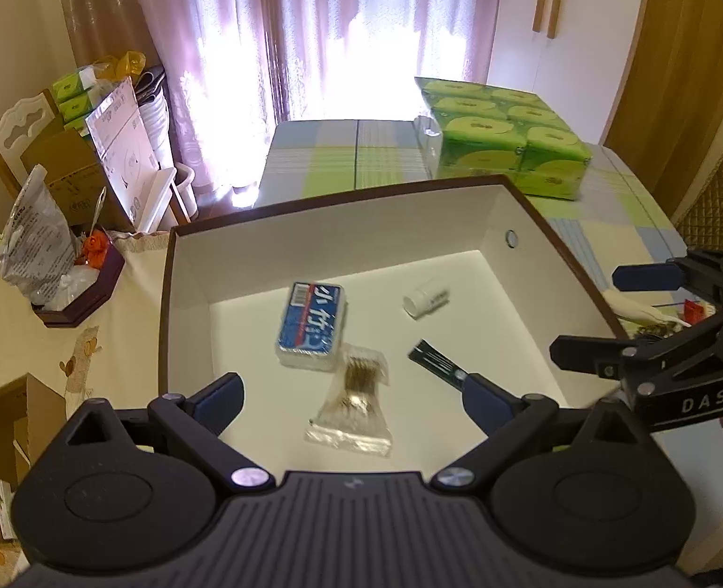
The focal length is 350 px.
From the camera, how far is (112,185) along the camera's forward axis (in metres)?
0.766

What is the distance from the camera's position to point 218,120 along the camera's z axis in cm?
135.1

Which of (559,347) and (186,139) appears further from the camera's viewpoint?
(186,139)

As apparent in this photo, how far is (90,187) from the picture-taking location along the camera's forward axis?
72.7cm

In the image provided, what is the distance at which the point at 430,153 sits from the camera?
1.678 feet

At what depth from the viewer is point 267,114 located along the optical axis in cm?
134.7

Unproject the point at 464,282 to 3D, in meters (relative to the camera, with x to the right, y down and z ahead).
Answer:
(0.120, -0.013, 0.400)

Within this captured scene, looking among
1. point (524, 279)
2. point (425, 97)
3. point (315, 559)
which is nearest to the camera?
point (315, 559)

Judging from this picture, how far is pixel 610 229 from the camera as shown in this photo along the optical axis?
47.9 centimetres

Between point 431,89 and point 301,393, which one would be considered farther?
point 431,89

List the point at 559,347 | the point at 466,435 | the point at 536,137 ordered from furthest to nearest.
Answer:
1. the point at 536,137
2. the point at 466,435
3. the point at 559,347

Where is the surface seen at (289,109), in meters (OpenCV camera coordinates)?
(-0.311, -0.801, 1.356)

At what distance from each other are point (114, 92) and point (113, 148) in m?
0.195

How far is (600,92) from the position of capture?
61.5cm

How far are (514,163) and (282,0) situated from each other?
116.9 cm

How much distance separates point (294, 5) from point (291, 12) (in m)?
0.029

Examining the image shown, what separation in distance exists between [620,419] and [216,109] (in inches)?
65.39

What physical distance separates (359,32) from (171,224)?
1.089 meters

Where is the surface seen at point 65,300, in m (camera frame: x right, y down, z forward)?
(-0.713, 0.017, 0.623)

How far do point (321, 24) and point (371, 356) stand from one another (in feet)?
4.512

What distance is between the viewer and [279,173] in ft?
1.706

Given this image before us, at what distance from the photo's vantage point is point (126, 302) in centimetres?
70.0
